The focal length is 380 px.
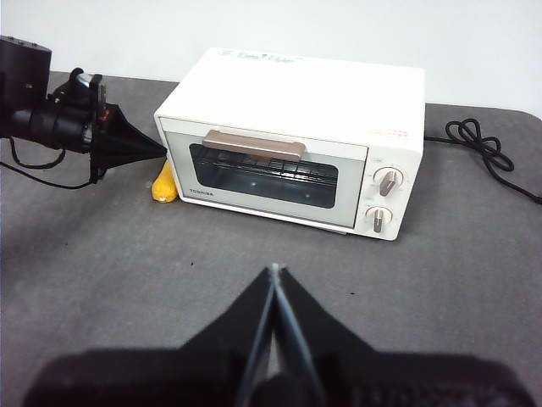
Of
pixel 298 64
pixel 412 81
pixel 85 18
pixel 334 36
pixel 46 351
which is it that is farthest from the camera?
pixel 85 18

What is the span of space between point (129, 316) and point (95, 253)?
13.5 centimetres

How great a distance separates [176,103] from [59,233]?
30.9 centimetres

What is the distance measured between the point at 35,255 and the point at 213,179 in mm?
308

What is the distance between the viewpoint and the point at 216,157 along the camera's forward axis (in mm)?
563

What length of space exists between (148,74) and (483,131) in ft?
2.618

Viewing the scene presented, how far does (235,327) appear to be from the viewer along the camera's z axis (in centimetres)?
8.7

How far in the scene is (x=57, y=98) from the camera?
0.482 meters

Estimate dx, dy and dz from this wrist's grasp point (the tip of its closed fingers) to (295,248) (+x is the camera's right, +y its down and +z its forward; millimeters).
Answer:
(28, 48, 478)

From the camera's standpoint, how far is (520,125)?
0.821 meters

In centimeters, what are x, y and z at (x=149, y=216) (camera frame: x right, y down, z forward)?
(-22.1, 2.5, 66.0)

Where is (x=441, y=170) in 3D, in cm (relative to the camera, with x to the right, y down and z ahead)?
(31.1, -6.0, 72.7)

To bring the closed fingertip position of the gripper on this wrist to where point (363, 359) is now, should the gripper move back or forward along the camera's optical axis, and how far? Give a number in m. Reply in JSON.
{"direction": "back", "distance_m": 0.077}

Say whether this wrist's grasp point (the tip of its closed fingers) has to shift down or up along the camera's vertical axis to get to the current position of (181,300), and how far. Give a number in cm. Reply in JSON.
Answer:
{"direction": "down", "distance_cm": 11.5}

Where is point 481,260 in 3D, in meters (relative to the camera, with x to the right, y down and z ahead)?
(0.312, 0.090, 0.589)

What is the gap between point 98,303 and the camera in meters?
0.549

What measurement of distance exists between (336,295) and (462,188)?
1.077 ft

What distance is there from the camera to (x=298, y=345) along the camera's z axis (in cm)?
8.5

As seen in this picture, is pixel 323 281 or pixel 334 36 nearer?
pixel 323 281

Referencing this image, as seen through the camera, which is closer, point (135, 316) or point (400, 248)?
point (135, 316)

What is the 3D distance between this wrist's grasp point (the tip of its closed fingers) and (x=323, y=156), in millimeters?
381

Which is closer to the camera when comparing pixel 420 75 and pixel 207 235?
pixel 420 75

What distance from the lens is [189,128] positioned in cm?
52.6

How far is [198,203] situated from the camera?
650 millimetres

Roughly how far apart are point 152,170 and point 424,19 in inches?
23.78

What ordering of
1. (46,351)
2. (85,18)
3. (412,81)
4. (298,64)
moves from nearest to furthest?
(46,351) < (412,81) < (298,64) < (85,18)

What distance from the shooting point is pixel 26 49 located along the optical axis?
43.5 centimetres
